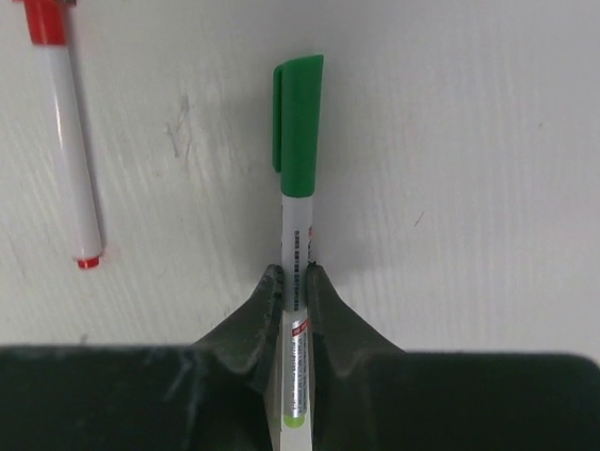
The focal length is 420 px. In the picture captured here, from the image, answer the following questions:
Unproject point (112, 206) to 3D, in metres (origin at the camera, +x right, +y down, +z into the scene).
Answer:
(-0.064, -0.007, 0.141)

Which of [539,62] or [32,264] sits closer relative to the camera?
[539,62]

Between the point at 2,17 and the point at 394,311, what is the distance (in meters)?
0.158

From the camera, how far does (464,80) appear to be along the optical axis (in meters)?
0.125

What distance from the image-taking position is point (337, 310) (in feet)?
0.327

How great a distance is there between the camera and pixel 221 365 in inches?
1.44

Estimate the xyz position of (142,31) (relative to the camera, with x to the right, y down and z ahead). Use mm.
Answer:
(-46, -57, 120)

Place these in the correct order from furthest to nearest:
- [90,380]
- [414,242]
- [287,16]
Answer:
[414,242] > [287,16] > [90,380]

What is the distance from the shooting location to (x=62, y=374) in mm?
33

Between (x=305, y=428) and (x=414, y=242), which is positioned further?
(x=305, y=428)

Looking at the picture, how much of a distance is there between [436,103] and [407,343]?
0.091 metres

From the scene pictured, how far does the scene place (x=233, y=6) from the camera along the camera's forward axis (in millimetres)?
118

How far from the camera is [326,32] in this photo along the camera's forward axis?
0.394 ft

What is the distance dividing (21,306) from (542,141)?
194 mm

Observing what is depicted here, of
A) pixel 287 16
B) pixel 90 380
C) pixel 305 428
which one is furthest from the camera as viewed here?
pixel 305 428

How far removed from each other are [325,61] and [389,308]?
0.298 ft

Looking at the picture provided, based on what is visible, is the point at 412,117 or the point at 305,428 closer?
the point at 412,117

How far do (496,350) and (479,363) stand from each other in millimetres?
156

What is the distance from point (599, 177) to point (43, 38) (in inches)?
6.94

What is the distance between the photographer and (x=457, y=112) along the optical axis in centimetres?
12.9

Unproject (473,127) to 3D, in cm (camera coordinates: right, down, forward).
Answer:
(5.5, -3.1, 13.1)

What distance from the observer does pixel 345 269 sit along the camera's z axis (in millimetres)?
150

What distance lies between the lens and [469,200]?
0.459 feet
